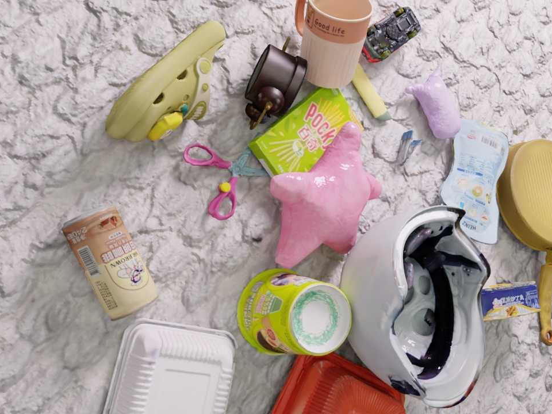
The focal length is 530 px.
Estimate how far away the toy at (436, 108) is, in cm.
82.9
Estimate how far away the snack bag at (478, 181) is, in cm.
84.1
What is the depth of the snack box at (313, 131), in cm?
71.5
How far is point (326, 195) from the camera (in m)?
0.644
